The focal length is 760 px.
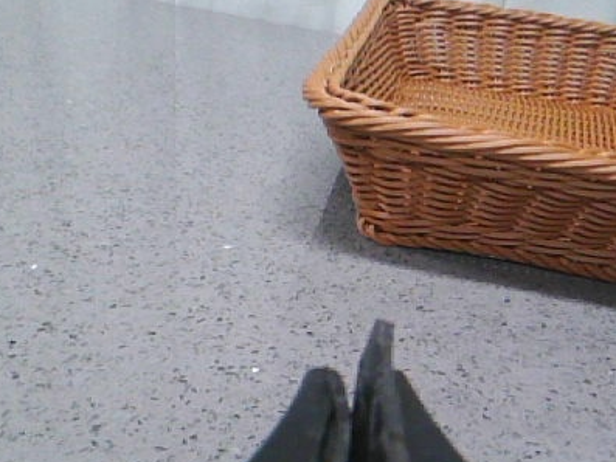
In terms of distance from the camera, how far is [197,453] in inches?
8.39

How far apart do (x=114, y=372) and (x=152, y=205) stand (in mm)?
126

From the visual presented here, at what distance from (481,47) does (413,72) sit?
5.6cm

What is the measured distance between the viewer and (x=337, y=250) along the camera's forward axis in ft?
1.099

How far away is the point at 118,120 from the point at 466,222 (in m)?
0.228

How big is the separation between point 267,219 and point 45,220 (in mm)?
94

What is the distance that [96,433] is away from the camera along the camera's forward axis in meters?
0.216

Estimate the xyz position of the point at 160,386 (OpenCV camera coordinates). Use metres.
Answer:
(-0.045, 0.048, 0.237)

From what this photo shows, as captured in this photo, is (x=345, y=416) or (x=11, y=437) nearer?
(x=345, y=416)

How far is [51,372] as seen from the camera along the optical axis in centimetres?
23.8

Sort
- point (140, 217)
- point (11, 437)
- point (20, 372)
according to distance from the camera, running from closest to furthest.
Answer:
point (11, 437)
point (20, 372)
point (140, 217)

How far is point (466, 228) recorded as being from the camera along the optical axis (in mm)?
325

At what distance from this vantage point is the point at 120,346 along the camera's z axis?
0.831ft

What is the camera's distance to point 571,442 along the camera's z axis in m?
0.234

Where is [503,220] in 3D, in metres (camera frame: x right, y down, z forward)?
(0.082, -0.004, 0.316)

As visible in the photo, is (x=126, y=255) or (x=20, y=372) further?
(x=126, y=255)

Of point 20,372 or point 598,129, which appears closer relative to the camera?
point 20,372

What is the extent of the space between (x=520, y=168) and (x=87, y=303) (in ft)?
0.549

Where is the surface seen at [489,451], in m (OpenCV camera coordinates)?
(0.055, 0.067, 0.225)

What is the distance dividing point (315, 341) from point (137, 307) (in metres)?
0.065

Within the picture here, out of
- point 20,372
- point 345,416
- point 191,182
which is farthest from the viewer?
point 191,182

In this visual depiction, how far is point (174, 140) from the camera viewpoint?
433 millimetres

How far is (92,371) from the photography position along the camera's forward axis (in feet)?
0.788
